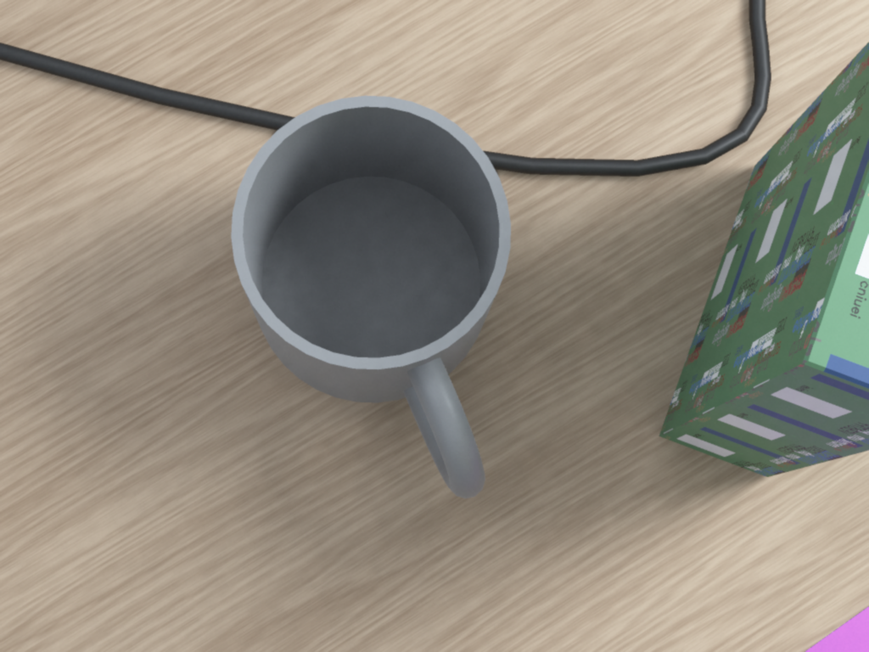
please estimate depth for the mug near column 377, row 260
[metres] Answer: about 0.505 m
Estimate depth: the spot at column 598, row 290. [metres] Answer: about 0.510 m
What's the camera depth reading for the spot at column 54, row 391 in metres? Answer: about 0.499 m
